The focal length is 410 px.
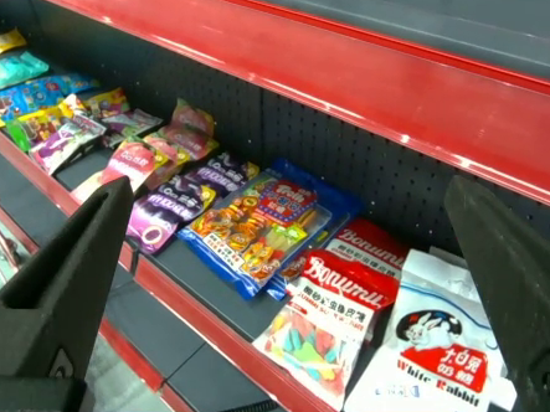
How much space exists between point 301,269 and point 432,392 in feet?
0.71

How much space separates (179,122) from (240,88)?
0.21m

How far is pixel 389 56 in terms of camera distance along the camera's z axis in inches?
6.84

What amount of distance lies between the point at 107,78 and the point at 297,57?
0.96 metres

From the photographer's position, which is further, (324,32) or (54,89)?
(54,89)

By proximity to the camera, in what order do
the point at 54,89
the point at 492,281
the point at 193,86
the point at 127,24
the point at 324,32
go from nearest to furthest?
the point at 492,281 < the point at 324,32 < the point at 127,24 < the point at 193,86 < the point at 54,89

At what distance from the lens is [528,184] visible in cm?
15.5

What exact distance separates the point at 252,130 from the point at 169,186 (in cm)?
18.3

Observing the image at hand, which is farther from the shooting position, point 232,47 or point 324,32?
point 232,47

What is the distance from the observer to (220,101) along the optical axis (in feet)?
2.51

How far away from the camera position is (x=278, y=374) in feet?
1.62

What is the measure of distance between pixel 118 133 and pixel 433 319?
0.68 metres

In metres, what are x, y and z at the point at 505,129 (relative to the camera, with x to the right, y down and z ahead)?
(0.086, -0.029, 0.156)

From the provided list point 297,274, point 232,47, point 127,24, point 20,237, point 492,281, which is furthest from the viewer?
point 20,237

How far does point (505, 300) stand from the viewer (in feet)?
0.32

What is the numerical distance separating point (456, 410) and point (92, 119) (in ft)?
2.59

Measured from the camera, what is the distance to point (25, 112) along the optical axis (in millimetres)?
870

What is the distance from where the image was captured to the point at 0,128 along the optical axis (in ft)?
2.79

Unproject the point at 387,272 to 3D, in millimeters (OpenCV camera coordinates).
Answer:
(155, 92, 573)

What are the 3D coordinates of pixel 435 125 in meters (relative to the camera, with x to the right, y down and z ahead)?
(0.065, -0.033, 0.170)

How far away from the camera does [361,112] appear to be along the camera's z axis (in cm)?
18.5

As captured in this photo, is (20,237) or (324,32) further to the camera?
(20,237)

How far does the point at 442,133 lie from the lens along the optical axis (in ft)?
0.55
